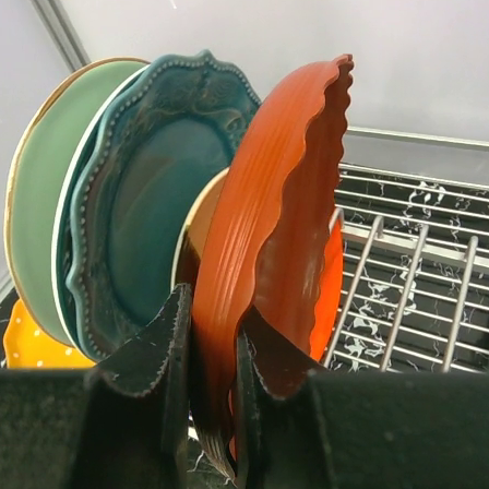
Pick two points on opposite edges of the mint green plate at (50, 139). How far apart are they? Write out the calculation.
True size ≈ 14.0 cm
Edges: (29, 311), (91, 65)
Apparent size = √((91 - 29)² + (311 - 65)²) = 254 px
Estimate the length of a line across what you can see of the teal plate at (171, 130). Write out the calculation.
True size ≈ 16.0 cm
Edges: (76, 328), (209, 52)
Apparent size = √((209 - 76)² + (328 - 52)²) = 306 px
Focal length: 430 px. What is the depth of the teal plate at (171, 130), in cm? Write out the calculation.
Depth = focal length · true size / apparent size = 430 · 16.0 / 306 = 22.5 cm
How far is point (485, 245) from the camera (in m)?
0.507
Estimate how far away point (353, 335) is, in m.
0.485
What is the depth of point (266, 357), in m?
0.085
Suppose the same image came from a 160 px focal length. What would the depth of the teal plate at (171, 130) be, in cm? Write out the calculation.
Depth = focal length · true size / apparent size = 160 · 16.0 / 306 = 8.4 cm
